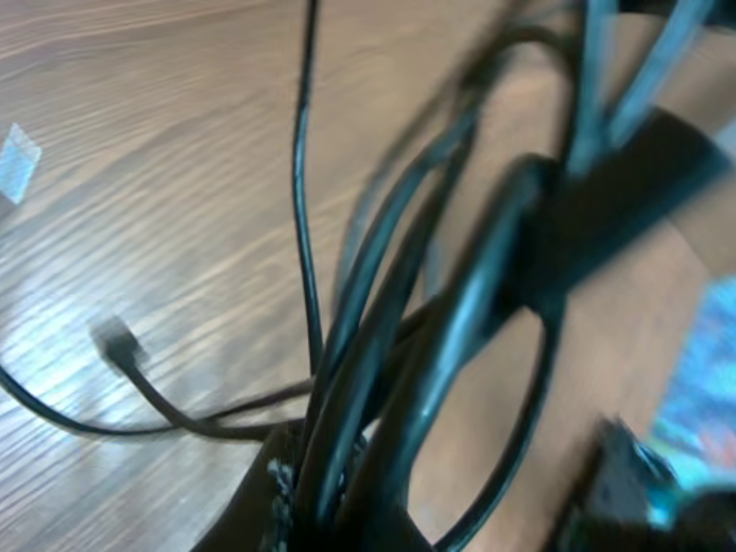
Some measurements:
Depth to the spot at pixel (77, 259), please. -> It's roughly 32.8 cm from the lens.
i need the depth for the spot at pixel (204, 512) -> 31.7 cm.
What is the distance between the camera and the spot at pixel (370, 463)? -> About 7.3 cm from the camera.
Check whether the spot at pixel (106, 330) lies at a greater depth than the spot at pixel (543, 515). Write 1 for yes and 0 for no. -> 0
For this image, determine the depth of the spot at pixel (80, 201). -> I'd say 34.2 cm.
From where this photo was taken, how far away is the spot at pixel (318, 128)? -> The camera is 49.1 cm from the spot at pixel (318, 128).
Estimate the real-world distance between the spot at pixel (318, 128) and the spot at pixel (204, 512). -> Looks like 35.3 cm.
